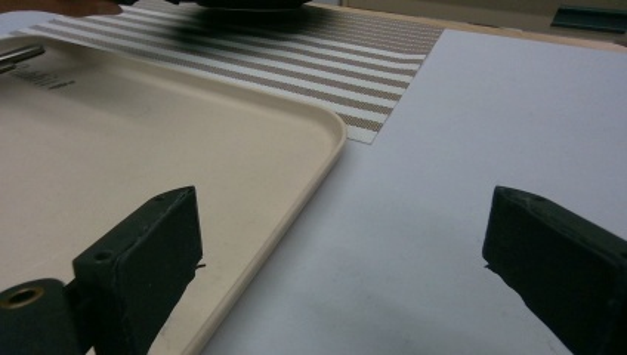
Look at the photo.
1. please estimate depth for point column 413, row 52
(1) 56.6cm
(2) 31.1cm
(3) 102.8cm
2
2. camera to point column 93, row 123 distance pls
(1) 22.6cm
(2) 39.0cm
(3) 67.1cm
1
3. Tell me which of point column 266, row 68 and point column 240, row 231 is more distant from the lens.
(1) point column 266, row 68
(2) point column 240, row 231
1
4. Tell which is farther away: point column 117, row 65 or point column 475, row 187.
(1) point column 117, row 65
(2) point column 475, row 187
1
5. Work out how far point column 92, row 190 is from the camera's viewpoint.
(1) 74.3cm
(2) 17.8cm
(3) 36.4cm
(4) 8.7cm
2
